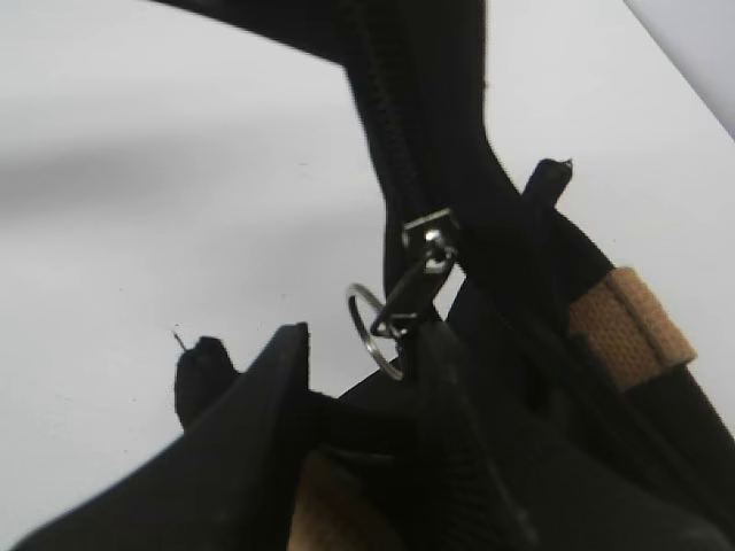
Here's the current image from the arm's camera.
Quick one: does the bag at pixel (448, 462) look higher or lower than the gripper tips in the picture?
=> Lower.
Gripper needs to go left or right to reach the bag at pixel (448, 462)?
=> Right.
